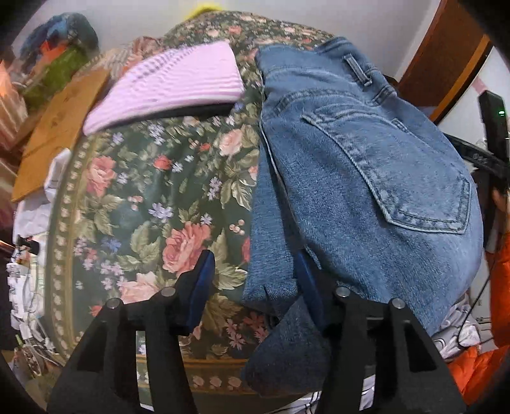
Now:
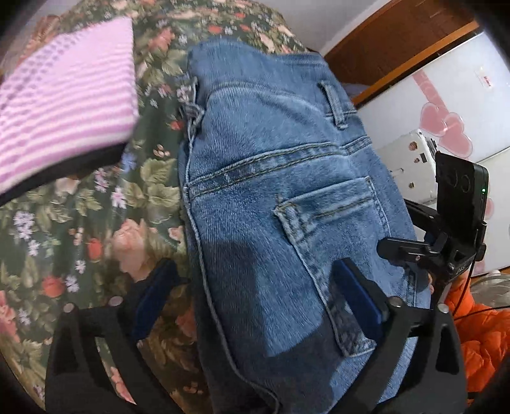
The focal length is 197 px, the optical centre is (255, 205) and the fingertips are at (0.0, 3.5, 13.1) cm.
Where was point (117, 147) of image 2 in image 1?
[229, 105]
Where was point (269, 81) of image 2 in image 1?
[302, 64]
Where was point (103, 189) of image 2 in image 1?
[217, 124]
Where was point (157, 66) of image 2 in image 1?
[253, 70]
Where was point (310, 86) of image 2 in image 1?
[338, 63]
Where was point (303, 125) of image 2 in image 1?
[326, 82]
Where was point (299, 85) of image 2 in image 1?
[328, 64]
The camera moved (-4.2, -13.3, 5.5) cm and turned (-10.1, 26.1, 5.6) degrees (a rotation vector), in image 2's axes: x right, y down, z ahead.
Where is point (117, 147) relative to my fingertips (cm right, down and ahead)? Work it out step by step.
Same point in image 1: (229, 105)
Lens distortion: too large to triangulate
Depth: about 13.3 cm
Right of the camera: about -11.9 cm
Down from the camera: about -5.0 cm
From the fingertips = (right, down, depth) - fingertips = (-11.9, -5.0, 13.3) - (0.0, 3.5, 13.1) = (-11.9, -8.5, 0.2) cm
Between the fingers? no
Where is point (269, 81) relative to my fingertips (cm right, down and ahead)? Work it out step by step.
Same point in image 1: (302, 64)
Lens distortion: too large to triangulate
Depth: about 11.8 cm
Right of the camera: about 1.0 cm
Down from the camera: about -8.7 cm
From the fingertips = (right, down, depth) - fingertips = (1.0, -8.7, 11.8) - (0.0, 3.5, 13.1) = (1.0, -12.2, -1.3) cm
Between the fingers? no
